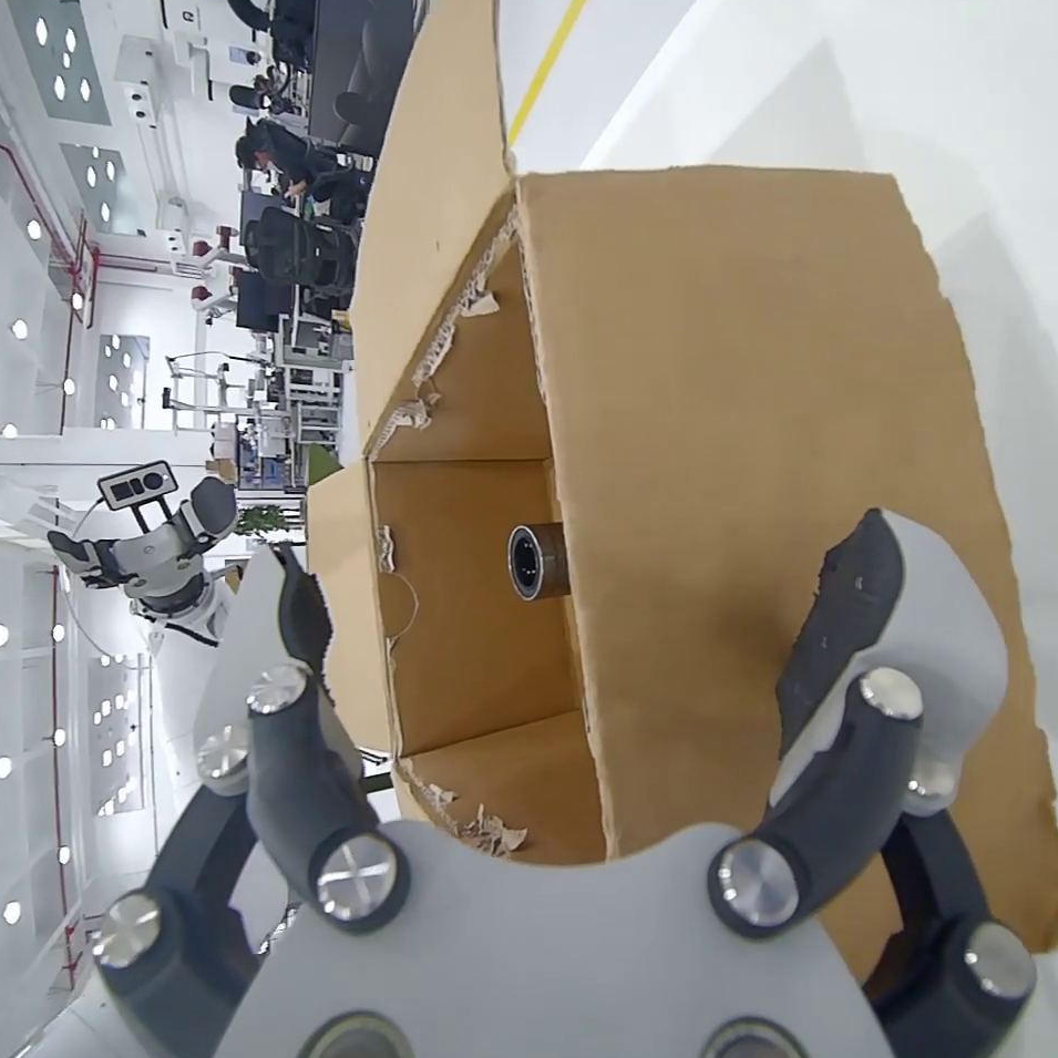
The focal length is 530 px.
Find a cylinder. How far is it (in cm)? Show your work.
Location: (530, 563)
Endpoints: (533, 524), (541, 598)
Apparent size = √((541 - 533)² + (598 - 524)²) = 74 px
True size ≈ 4.8 cm
Distance = focal length × true size / apparent size = 530 × 4.8 / 74 = 34.4 cm
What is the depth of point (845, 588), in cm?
9.1
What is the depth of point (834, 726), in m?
0.074
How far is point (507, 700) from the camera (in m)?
0.419
